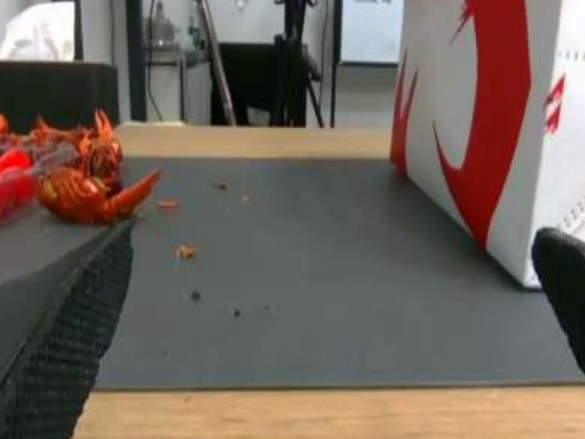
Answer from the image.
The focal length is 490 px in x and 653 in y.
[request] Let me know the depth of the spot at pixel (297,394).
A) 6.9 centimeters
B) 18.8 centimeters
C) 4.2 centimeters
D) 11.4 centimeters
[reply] B
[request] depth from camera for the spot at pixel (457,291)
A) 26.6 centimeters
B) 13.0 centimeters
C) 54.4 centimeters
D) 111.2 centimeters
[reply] A
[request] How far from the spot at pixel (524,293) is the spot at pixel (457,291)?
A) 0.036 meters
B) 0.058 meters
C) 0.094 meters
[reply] A
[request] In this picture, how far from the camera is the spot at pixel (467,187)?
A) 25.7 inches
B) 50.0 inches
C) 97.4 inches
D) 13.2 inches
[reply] D
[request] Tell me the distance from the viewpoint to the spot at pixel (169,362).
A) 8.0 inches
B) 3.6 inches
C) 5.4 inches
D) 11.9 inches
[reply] A
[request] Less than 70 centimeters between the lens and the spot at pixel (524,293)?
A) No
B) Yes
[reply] B
